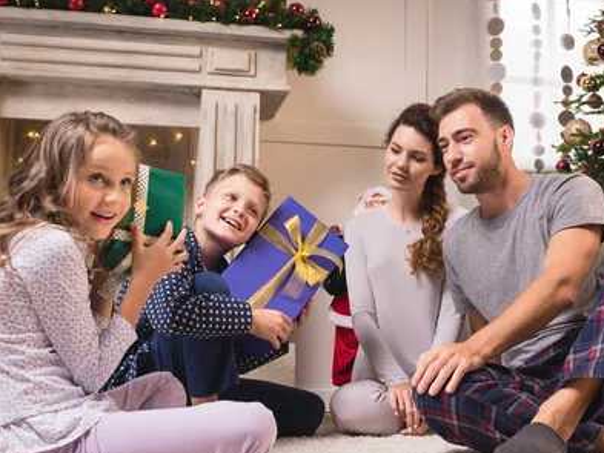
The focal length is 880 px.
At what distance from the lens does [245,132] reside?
3.18m

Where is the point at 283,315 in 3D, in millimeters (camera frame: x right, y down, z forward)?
(-41, 198, 1963)

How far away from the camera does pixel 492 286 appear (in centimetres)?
177

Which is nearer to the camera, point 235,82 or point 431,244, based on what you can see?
point 431,244

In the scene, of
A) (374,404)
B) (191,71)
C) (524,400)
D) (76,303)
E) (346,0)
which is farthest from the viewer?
(346,0)

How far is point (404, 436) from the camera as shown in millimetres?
2210

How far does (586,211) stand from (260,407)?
2.39 ft

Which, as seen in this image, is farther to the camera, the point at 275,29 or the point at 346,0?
the point at 346,0

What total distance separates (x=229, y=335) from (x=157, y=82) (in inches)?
60.4

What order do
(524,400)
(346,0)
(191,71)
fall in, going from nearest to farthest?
(524,400)
(191,71)
(346,0)

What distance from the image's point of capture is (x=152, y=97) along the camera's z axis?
10.6 ft

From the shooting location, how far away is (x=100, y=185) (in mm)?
1408

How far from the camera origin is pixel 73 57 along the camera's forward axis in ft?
10.2

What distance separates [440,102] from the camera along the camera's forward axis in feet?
6.39

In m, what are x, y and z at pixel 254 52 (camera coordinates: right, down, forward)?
(-0.17, -0.63, 3.20)

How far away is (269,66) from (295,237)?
131 centimetres

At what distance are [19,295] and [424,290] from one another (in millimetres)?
1262

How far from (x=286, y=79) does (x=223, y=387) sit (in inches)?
70.1

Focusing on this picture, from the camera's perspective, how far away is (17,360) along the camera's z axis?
1.30m

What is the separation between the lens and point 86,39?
3.11m

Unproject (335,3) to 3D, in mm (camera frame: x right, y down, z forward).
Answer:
(145, -951, 3755)

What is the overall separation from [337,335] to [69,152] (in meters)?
1.57

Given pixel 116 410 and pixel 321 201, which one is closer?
pixel 116 410
